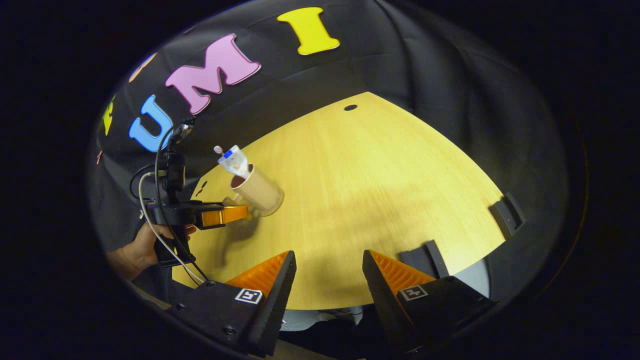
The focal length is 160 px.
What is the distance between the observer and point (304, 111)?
0.658 meters

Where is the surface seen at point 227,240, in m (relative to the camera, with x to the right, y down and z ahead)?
(-0.268, 0.183, 0.376)

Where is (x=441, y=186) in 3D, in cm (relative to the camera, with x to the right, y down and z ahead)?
(21.1, 0.5, 22.3)

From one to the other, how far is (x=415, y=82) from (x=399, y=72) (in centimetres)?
8.3

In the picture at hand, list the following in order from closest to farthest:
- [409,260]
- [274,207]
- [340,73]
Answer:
[409,260] → [274,207] → [340,73]

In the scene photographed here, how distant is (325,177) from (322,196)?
5.7 centimetres

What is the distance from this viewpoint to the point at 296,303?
0.198m

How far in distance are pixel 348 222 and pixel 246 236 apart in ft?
0.866

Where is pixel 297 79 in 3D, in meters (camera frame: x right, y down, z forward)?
(-0.093, -0.473, 0.506)

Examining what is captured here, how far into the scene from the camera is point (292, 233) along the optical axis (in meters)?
0.305

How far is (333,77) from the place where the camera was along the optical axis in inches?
20.70

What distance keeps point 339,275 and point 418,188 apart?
212 mm

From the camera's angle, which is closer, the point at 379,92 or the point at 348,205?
the point at 348,205

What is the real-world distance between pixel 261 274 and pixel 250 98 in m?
0.687

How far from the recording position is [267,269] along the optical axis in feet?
0.340

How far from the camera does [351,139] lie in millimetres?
417

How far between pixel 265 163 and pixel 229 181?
0.205 m

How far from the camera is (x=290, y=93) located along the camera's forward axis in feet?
1.839

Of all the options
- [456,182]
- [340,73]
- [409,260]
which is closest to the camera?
[409,260]

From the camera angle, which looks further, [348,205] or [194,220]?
[348,205]

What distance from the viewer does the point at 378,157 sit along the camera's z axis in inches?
13.17

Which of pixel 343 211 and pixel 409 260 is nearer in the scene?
pixel 409 260

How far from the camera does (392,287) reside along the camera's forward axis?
73 mm
